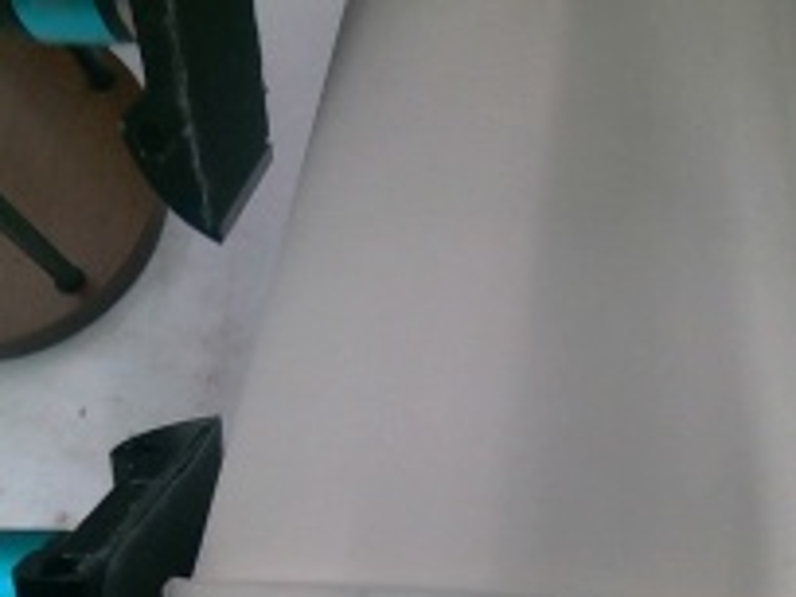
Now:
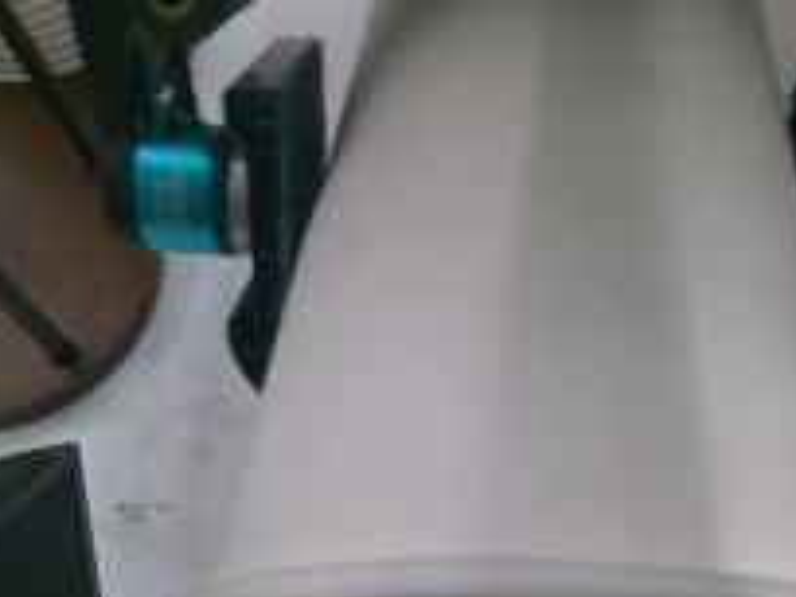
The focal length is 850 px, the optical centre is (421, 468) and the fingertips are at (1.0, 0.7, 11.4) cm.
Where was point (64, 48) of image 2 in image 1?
out of view
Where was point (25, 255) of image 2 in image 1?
[27, 175]
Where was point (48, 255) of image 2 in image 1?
[51, 175]
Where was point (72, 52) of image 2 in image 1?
out of view
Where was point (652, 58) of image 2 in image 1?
out of view
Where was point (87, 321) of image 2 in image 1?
[93, 245]
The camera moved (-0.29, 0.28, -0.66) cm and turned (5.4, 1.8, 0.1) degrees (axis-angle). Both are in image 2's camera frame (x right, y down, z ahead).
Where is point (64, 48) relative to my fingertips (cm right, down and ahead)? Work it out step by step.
Match in image 1: out of view, so can't triangulate
Estimated depth ≈ 26.4 cm
Right of the camera ≈ -11.2 cm
Down from the camera ≈ -13.2 cm
Offset = (right, down, depth) - fingertips = (-11.2, -13.2, 26.4) - (1.0, 0.7, 11.4) = (-12.2, -13.9, 15.0) cm
Between the fingers? no
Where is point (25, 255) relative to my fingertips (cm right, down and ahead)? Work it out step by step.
Match in image 1: (27, 175)
Lens distortion: small
Without the rotation = (27, 175) rotated by (-5.4, -1.8, -0.1) degrees = (5, 259)
Disparity in x = 5 - 25 = -20 px
Pixels from centre = 5 - 421 = -416 px
Depth = (focal length · move right - pixels from centre · move ahead) / disparity = (850 · (-0.29) - (-416) · (-0.66)) / (-20) = (-246.5 - 274.56) / (-20) = -521.06 / (-20) = 26.1 cm
Right of the camera ≈ -12.3 cm
Down from the camera ≈ -6.6 cm
Offset = (right, down, depth) - fingertips = (-12.3, -6.6, 26.1) - (1.0, 0.7, 11.4) = (-13.3, -7.3, 14.7) cm
Between the fingers? no
